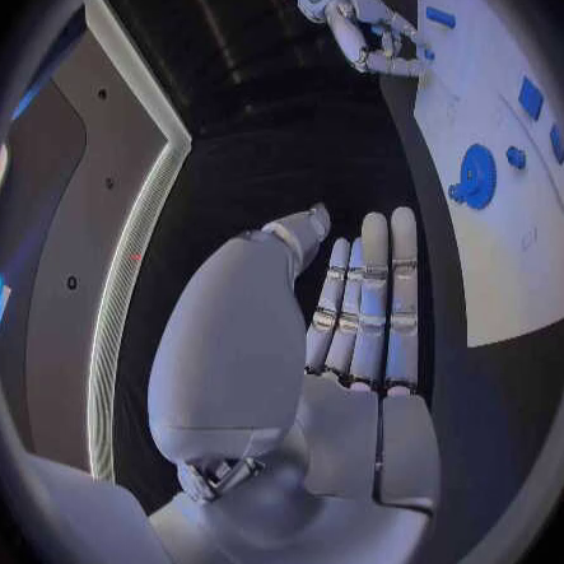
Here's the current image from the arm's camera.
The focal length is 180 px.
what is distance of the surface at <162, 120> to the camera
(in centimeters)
Looks like 125.4 centimeters.

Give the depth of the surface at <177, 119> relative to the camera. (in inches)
Close to 55.2 inches.

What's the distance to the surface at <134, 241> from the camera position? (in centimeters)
Close to 109.8 centimeters.

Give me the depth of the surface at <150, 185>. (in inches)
47.4 inches or so.

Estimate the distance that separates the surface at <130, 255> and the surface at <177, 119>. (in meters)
Straight line: 1.339 meters.

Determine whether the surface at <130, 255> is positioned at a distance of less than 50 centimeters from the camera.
no

